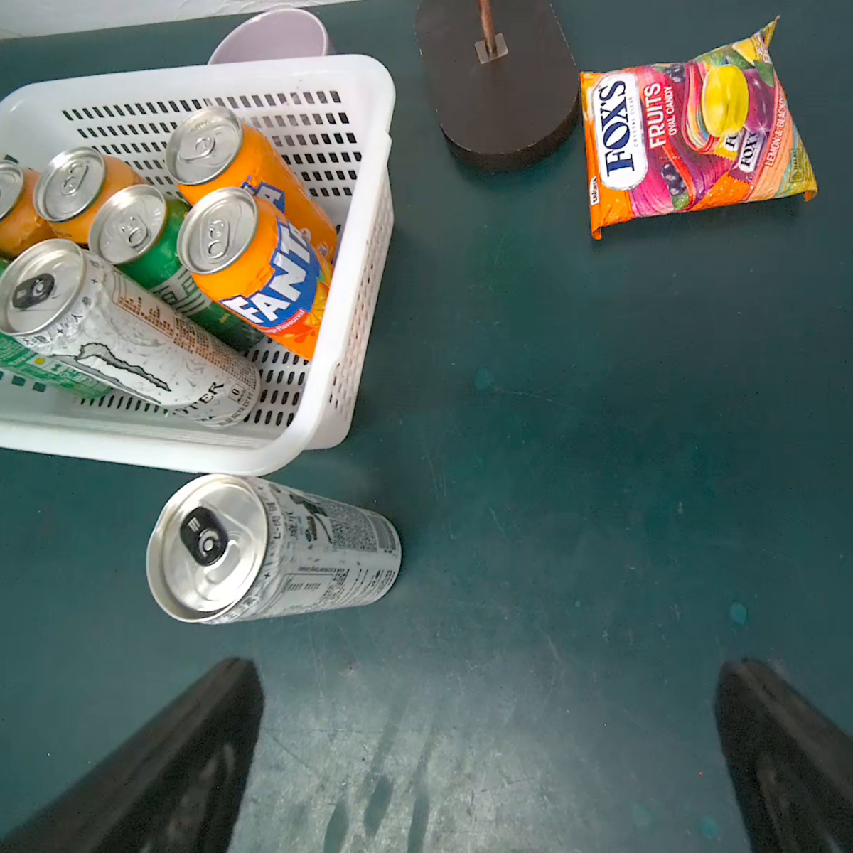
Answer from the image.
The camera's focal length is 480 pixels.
Would a gripper nudging the colourful candy bag near (x=689, y=129) straight to the image's closest side edge push it left or right?

Right.

Of right or left, which half of the picture contains the colourful candy bag near (x=689, y=129)?

Right.

